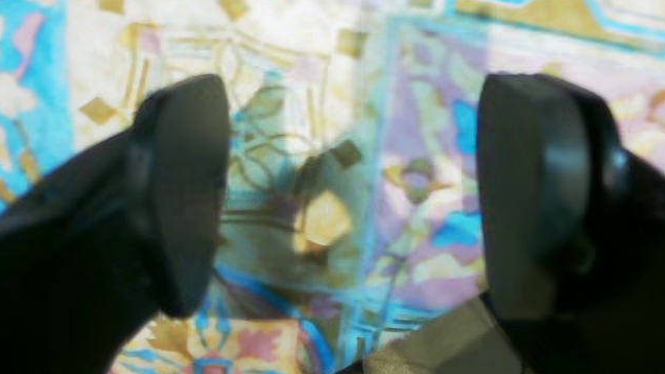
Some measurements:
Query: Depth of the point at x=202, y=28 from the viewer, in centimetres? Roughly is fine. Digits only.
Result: 16
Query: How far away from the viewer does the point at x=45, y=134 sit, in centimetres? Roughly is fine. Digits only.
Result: 18
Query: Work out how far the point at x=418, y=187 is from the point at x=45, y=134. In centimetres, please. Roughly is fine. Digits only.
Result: 11
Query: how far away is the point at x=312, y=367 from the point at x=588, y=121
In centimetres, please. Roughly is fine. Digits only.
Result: 15
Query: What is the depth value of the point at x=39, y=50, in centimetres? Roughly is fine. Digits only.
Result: 17
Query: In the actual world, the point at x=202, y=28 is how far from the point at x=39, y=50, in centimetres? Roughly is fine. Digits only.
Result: 5
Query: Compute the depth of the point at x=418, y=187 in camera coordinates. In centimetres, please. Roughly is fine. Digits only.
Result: 17
